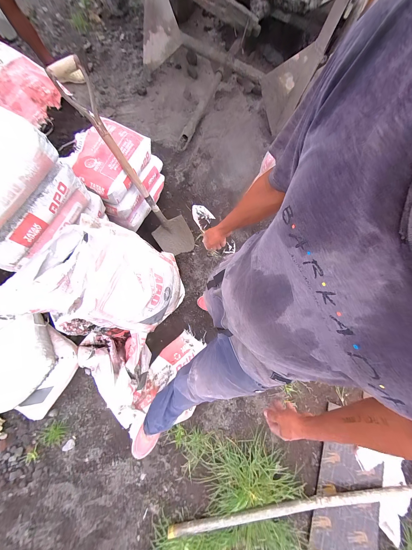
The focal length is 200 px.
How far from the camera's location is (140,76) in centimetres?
129.7

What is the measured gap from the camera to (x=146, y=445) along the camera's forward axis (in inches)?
33.22

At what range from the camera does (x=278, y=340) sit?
11.24 inches

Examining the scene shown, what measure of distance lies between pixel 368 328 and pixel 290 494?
1.419m

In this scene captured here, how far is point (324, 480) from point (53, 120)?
216.3 centimetres

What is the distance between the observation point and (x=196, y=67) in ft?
4.350

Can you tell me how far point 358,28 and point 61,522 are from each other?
180.8 cm

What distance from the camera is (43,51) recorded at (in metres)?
1.315

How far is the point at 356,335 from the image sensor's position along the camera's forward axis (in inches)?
7.21

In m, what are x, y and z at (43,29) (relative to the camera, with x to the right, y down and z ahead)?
(-1.105, -1.669, 1.350)

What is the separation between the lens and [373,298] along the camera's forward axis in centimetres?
16.7

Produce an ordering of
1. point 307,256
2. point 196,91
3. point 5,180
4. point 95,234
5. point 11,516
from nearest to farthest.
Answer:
1. point 307,256
2. point 5,180
3. point 95,234
4. point 11,516
5. point 196,91

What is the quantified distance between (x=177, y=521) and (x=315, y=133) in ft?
5.360

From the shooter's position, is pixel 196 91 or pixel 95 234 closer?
pixel 95 234

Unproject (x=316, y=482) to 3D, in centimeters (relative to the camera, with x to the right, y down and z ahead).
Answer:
(59.5, 111.1, 106.4)

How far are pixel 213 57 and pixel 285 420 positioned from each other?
1666 mm

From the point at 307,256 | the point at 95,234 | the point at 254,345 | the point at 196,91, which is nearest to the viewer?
the point at 307,256

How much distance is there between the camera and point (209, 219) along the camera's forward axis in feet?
4.190

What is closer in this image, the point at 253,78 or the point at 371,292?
the point at 371,292

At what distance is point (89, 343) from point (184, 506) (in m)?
0.981

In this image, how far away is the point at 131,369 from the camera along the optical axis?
3.161ft

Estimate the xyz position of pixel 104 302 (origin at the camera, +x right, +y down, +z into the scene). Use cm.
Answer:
(-31.2, 8.6, 61.2)

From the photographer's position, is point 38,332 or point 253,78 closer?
point 38,332
